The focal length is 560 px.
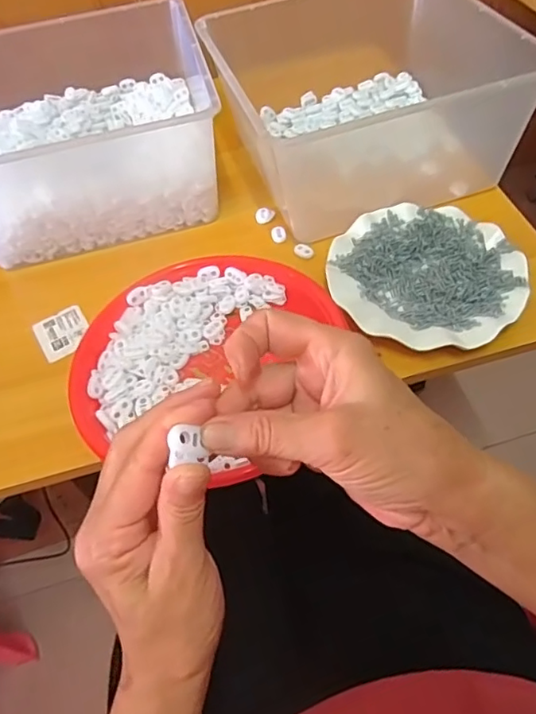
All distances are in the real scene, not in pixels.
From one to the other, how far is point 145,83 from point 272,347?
23.15 inches

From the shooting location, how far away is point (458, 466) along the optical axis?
232 mm

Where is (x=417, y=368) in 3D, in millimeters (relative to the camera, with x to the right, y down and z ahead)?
(134, 10, 495)

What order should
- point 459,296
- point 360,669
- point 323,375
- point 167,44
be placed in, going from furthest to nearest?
point 167,44
point 459,296
point 360,669
point 323,375

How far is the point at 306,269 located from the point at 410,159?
200 millimetres

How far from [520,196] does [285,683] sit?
119.8cm

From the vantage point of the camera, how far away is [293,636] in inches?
17.73

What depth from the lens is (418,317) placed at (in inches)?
19.97

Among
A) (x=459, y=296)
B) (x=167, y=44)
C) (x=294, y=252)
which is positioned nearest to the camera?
(x=459, y=296)

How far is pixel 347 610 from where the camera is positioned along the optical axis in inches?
18.26

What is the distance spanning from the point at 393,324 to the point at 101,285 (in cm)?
35.3

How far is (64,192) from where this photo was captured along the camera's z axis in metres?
0.567

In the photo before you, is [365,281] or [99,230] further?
[99,230]

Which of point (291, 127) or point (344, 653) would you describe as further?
point (291, 127)

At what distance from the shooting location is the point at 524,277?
1.652 feet

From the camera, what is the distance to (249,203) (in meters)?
0.648

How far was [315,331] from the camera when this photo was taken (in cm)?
26.2

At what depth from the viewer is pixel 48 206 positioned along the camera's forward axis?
0.568 m

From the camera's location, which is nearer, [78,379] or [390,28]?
[78,379]

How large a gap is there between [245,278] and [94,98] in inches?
14.33

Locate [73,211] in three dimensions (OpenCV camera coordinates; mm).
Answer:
(-200, -150, 574)

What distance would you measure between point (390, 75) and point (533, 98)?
0.263 m

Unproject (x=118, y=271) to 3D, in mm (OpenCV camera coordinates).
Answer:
(-176, -102, 662)
